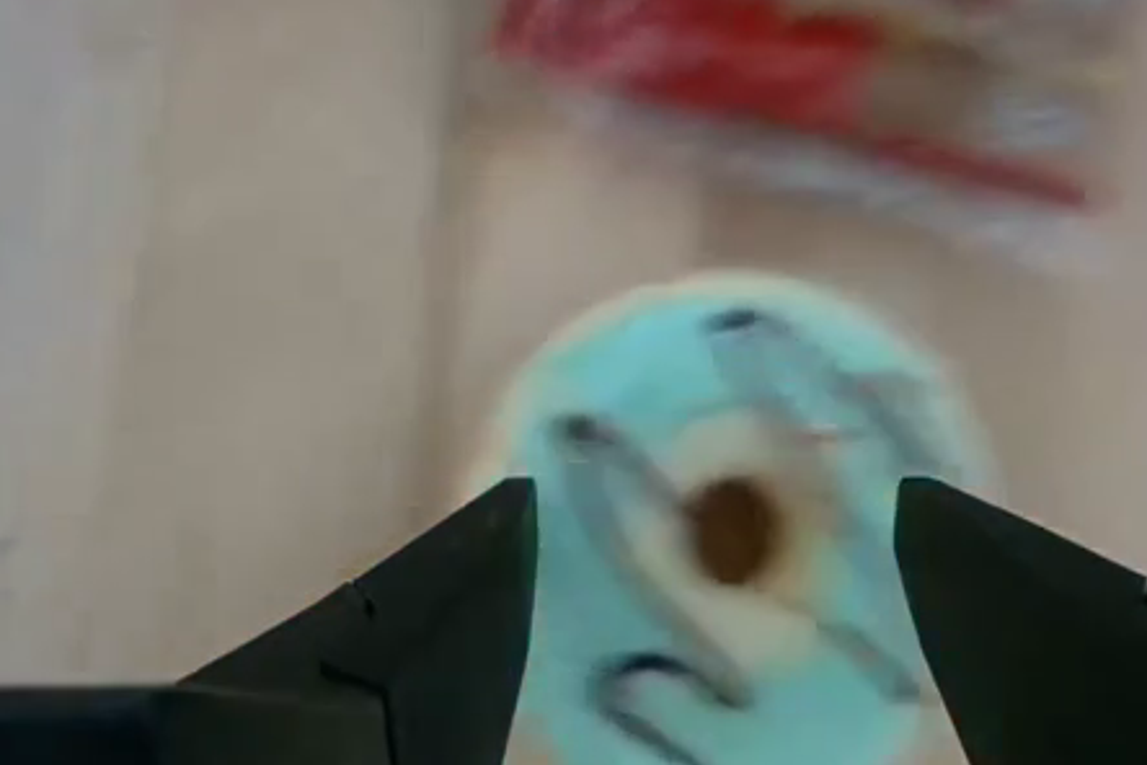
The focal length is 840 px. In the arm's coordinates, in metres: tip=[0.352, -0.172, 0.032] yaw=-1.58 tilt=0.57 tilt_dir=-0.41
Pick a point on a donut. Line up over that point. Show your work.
Donut: pixel (724, 531)
Spot straight below the gripper: (688, 508)
Error right in the image ~ 0.005 m
Error up in the image ~ -0.003 m
Image right, in the arm's axes = (cos(yaw), sin(yaw)) = (cos(-1.58), sin(-1.58)) = (-0.009, -1.000)
Image up, in the arm's axes = (-sin(yaw), cos(yaw)) = (1.000, -0.009)
Move = error right * image right + error up * image up = 0.005 * (-0.009, -1.000) + (-0.003) * (1.000, -0.009) = (-0.003, -0.005) m
Target = tip + move = (0.352, -0.172) + (-0.003, -0.005) = (0.349, -0.177) m
Length of the move = sqrt((-0.003)**2 + (-0.005)**2) = 0.006 m
Lined up before the move (within 0.02 m)? 0.006 < 0.02, so yes
